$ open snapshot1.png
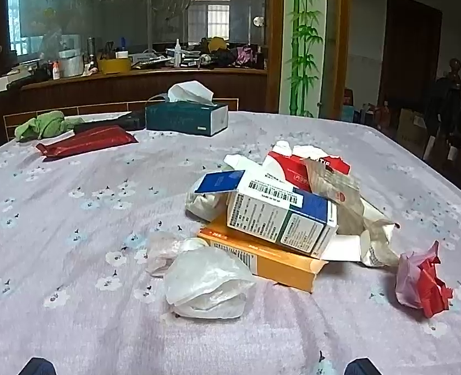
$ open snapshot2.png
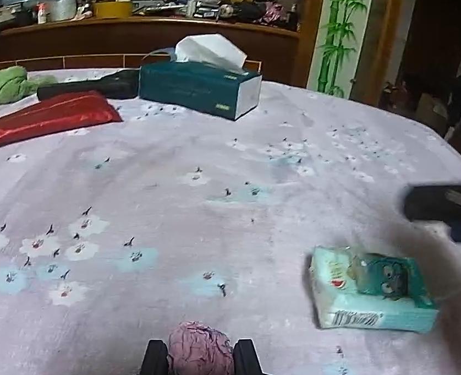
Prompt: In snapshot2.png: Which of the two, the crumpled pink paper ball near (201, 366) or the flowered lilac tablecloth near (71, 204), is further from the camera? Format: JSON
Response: {"estimate": "flowered lilac tablecloth"}

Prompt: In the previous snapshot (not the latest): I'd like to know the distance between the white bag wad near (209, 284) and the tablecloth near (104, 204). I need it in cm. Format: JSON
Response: {"estimate_cm": 22.3}

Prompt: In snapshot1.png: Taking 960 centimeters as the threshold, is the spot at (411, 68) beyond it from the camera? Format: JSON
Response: {"estimate": false}

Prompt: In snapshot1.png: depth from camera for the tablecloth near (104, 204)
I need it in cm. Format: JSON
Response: {"estimate_cm": 37.1}

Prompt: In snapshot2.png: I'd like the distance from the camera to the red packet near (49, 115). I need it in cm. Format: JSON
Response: {"estimate_cm": 34.6}

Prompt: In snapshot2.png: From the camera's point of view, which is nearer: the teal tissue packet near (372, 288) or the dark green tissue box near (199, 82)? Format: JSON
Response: {"estimate": "teal tissue packet"}

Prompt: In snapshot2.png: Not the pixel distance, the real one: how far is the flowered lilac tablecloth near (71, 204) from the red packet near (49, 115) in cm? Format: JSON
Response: {"estimate_cm": 17.2}

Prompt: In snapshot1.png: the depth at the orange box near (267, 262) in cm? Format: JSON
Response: {"estimate_cm": 25.1}

